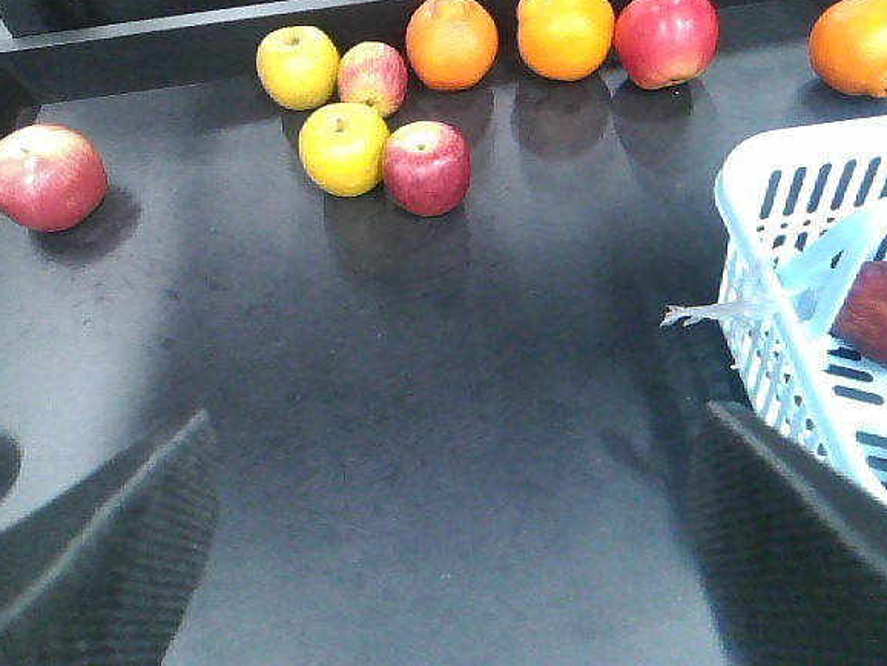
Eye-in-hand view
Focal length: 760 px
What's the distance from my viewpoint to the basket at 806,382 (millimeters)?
373 millimeters
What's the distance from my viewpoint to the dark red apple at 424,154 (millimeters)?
612 millimeters
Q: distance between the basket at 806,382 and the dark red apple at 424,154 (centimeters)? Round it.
34 centimeters
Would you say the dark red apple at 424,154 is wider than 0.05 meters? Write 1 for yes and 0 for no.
1
